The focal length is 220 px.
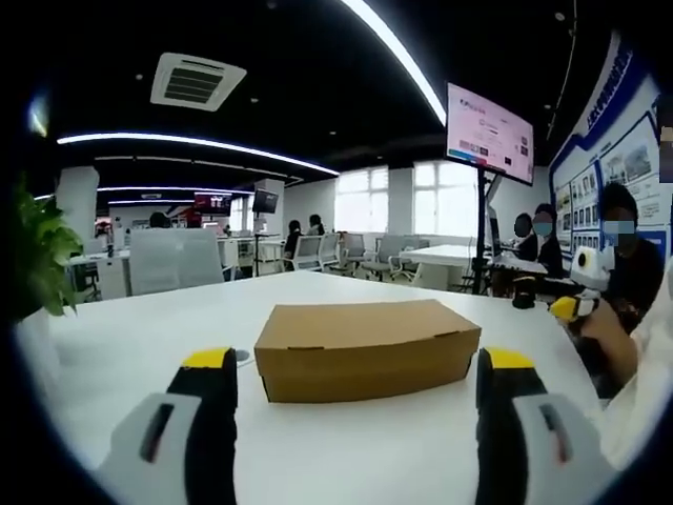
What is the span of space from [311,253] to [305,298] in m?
2.69

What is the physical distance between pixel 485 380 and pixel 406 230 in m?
5.35

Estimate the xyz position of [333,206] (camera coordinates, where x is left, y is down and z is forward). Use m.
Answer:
(0.502, -1.273, 5.784)

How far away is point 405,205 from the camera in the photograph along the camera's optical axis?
17.098 ft

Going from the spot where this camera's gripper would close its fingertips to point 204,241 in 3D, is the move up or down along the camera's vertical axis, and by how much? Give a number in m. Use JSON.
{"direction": "up", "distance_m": 0.111}

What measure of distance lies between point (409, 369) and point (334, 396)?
102 mm

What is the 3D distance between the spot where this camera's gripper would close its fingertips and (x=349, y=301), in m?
0.57

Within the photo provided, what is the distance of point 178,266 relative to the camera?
0.72m

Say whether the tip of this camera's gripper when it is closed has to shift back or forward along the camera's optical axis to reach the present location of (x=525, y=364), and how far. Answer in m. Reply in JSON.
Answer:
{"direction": "back", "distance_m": 0.058}

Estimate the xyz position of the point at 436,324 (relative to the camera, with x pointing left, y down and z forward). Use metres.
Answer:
(-0.119, 0.099, 0.288)

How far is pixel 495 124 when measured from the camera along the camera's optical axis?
0.72 meters

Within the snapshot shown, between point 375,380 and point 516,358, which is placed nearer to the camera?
point 516,358

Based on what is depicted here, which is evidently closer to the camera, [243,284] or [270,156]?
[243,284]

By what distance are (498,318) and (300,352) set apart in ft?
1.77

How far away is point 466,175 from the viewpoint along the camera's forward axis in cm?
430.9

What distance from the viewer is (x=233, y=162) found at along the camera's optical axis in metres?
4.41

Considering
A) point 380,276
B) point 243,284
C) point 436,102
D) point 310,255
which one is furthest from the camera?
point 380,276

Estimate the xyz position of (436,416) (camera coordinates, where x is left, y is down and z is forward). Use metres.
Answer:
(-0.107, 0.205, 0.212)

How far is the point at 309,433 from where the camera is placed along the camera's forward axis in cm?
18.9

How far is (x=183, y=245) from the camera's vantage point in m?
0.75

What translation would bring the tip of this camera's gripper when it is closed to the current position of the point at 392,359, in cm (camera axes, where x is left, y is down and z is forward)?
(-5.1, 7.5, 11.9)

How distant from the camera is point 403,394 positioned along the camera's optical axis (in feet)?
0.85

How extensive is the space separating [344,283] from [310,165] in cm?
467.9

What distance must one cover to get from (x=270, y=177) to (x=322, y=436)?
6.08 metres

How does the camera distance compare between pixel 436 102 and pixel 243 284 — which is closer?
pixel 243 284

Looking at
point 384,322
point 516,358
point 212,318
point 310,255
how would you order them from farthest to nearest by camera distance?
point 310,255
point 212,318
point 384,322
point 516,358

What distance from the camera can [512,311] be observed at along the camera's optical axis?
52.7 centimetres
